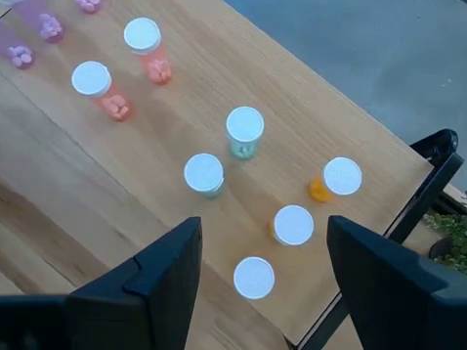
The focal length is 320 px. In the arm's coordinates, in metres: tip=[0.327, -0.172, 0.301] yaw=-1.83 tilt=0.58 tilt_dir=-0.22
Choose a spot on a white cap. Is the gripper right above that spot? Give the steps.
White cap: at (254, 275)
Going straight down, the gripper lands at: (257, 239)
Gap right in the image ≈ -0.003 m
Gap up in the image ≈ -0.024 m
Image right, in the arm's axes = (cos(yaw), sin(yaw)) = (cos(-1.83), sin(-1.83)) = (-0.256, -0.967)
Image up, in the arm's axes = (-sin(yaw), cos(yaw)) = (0.967, -0.256)
Move = gap right * image right + gap up * image up = -0.003 * (-0.256, -0.967) + (-0.024) * (0.967, -0.256) = (-0.022, 0.009) m
New position = tip + move = (0.327, -0.172) + (-0.022, 0.009) = (0.305, -0.163) m
Length of the move = sqrt((-0.022)^2 + 0.009^2) = 0.024 m
Lined up (within 0.02 m)? 0.024 >= 0.02, so no
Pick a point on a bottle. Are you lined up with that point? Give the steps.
Bottle: at (143, 35)
Going straight down, the gripper lands at: (257, 239)
Gap right in the image ≈ -0.084 m
Gap up in the image ≈ 0.145 m
Image right, in the arm's axes = (cos(yaw), sin(yaw)) = (cos(-1.83), sin(-1.83)) = (-0.256, -0.967)
Image up, in the arm's axes = (-sin(yaw), cos(yaw)) = (0.967, -0.256)
Move = gap right * image right + gap up * image up = -0.084 * (-0.256, -0.967) + 0.145 * (0.967, -0.256) = (0.162, 0.044) m
New position = tip + move = (0.327, -0.172) + (0.162, 0.044) = (0.489, -0.128) m
Length of the move = sqrt(0.162^2 + 0.044^2) = 0.168 m
Lined up (within 0.02 m)? 0.168 >= 0.02, so no
